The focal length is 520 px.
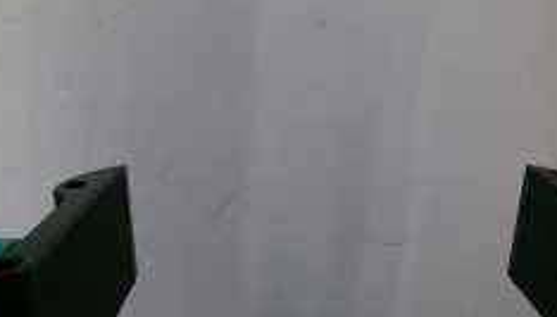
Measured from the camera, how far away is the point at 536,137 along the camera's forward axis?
177 millimetres

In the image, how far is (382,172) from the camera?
0.590ft

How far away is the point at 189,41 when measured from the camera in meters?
0.181

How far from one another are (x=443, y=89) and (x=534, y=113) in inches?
1.25

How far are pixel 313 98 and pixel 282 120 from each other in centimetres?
1.3

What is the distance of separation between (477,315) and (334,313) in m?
0.051

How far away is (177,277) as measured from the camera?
18.5cm

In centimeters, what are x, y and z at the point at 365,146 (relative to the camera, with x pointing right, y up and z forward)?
(3.0, 0.4, 18.0)

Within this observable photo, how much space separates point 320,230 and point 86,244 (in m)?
0.109

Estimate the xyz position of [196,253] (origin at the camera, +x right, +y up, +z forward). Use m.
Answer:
(-0.030, -0.034, 0.185)

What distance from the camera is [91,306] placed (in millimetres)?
83

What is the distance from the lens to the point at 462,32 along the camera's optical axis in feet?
0.578

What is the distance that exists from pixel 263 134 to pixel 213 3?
0.157ft

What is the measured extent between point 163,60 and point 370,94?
0.239 ft

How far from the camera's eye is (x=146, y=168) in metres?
0.184

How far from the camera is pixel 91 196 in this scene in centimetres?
8.9

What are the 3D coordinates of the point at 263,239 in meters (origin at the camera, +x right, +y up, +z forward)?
(-0.006, -0.029, 0.183)

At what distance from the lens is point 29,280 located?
0.066 metres
